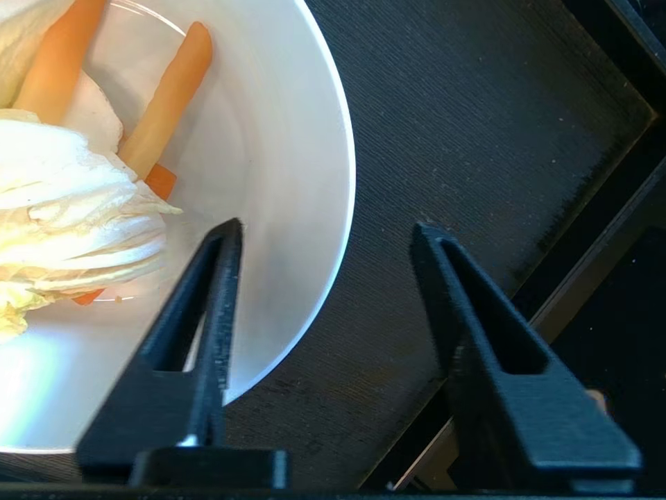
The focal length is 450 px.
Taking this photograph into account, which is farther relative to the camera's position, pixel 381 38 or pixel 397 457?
pixel 397 457

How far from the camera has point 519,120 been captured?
0.155 meters

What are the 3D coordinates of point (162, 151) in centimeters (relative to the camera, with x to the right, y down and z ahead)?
(-4.8, -2.8, 12.3)

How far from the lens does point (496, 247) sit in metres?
0.172

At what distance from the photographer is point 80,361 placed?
0.400 feet

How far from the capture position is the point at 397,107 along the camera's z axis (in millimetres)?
142

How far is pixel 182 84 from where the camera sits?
12.1 cm

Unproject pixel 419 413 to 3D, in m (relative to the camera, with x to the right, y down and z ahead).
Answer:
(0.036, 0.069, 0.191)

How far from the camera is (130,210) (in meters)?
0.117

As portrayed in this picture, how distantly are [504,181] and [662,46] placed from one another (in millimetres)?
62

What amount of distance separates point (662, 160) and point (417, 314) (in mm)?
100

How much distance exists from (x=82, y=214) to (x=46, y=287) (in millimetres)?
21

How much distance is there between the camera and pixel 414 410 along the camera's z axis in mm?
189

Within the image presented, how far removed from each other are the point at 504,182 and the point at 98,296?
0.461 feet

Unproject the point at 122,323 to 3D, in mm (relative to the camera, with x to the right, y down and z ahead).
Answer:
(-65, 23, 133)

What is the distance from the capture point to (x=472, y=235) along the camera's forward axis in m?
0.167

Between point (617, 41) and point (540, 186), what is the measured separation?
50 mm

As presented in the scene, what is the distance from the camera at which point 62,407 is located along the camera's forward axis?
0.364 ft

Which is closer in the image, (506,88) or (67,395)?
(67,395)

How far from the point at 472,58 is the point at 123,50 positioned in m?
0.104

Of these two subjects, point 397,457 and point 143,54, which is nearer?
point 143,54
